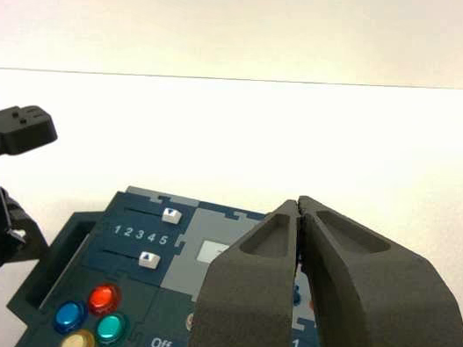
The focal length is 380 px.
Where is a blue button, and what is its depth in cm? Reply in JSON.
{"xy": [69, 317], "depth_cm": 36.1}
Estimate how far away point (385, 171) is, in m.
0.56
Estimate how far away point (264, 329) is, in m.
0.07
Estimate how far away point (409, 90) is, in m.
0.68
